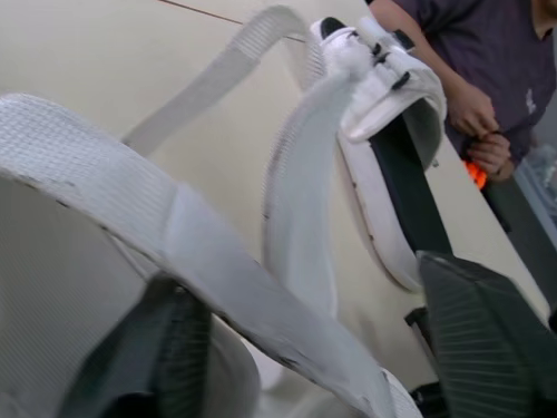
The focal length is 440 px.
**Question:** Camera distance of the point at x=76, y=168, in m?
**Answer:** around 0.071 m

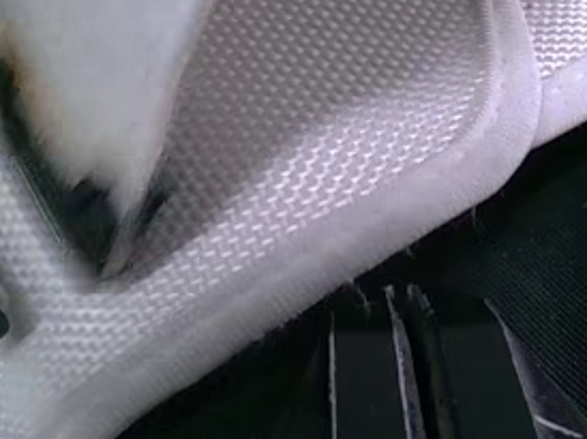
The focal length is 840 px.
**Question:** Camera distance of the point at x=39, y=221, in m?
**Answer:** around 0.092 m

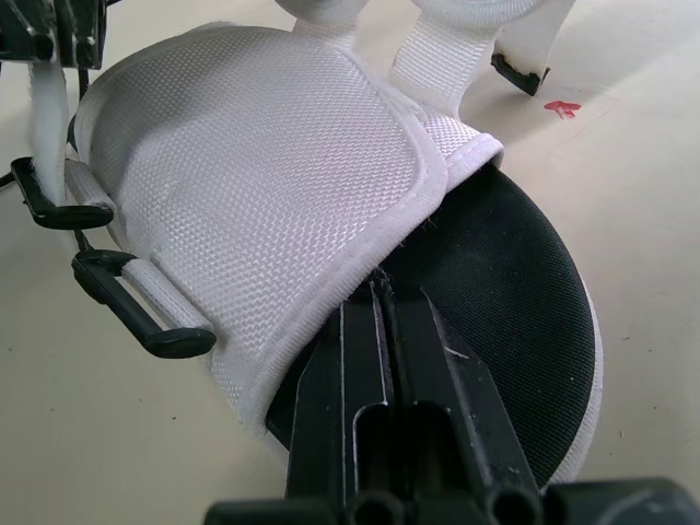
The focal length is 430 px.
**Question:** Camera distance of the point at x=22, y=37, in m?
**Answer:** around 0.083 m

